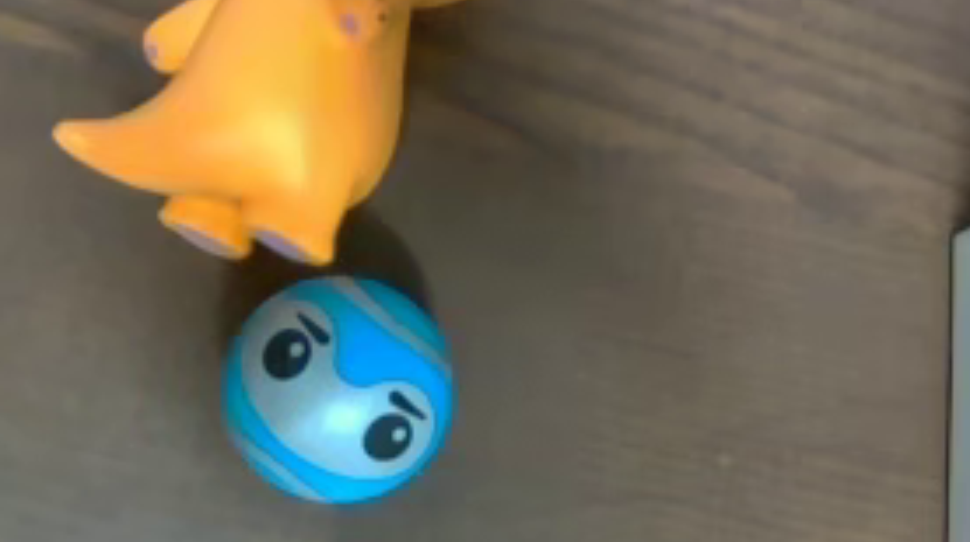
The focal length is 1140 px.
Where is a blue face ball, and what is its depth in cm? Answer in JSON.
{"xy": [341, 382], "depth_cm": 26.6}
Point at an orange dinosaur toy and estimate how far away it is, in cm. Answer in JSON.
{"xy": [264, 131], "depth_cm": 27.6}
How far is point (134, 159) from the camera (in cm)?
27.3
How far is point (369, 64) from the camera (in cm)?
28.3
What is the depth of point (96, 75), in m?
0.334
